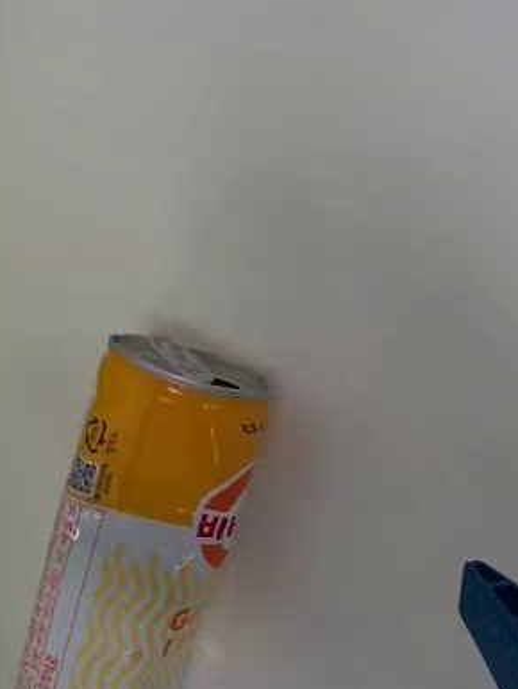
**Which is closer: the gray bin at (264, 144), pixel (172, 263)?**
not visible

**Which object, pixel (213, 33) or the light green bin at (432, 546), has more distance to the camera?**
can't see any light green bin

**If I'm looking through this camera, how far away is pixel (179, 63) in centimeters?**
24.9 cm

